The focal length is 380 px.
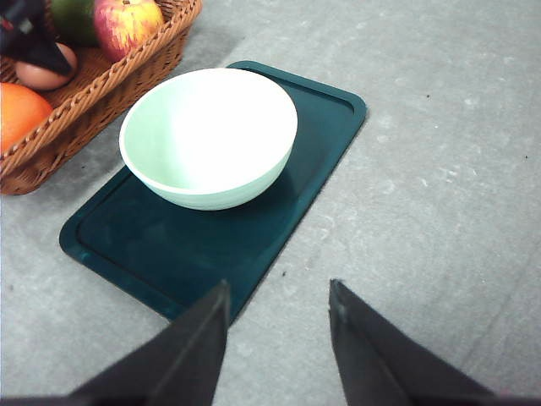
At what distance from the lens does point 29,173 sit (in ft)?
1.052

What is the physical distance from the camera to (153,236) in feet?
1.002

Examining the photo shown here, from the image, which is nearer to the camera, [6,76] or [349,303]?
[349,303]

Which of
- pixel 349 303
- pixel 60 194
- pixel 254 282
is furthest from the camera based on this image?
pixel 60 194

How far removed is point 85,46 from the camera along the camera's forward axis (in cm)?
43.8

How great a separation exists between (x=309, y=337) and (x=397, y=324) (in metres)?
0.060

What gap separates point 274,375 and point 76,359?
133 millimetres

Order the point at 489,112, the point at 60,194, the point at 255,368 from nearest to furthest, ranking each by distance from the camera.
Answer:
the point at 255,368 → the point at 60,194 → the point at 489,112

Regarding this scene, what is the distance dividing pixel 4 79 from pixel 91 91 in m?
0.168

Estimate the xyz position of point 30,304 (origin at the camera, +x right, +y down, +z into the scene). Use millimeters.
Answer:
(-180, 75, 280)

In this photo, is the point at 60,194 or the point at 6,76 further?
the point at 6,76

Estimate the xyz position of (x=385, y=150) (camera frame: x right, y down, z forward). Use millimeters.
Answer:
(98, -48, 350)

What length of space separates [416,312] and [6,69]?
46.5 cm

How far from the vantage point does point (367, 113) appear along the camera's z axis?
1.241 ft

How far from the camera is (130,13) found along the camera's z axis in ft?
1.172

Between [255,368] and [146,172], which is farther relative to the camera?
[146,172]

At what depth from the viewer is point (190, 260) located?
29.1 centimetres

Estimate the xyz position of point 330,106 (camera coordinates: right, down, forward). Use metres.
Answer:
(0.053, -0.095, 0.381)

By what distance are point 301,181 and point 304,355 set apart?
0.142 m

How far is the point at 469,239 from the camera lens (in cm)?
29.5

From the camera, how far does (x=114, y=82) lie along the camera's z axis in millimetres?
332

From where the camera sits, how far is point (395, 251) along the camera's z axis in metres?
0.292

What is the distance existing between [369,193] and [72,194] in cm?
25.9
